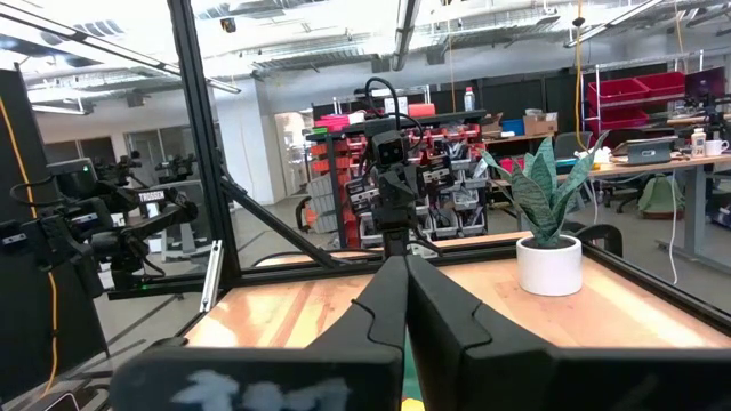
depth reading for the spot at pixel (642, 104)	3.6 metres.
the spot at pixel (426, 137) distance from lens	2.2 metres.
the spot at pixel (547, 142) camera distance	0.6 metres.
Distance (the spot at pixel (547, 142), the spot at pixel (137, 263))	0.8 metres.
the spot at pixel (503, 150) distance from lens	3.6 metres.
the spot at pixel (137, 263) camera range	0.8 metres.
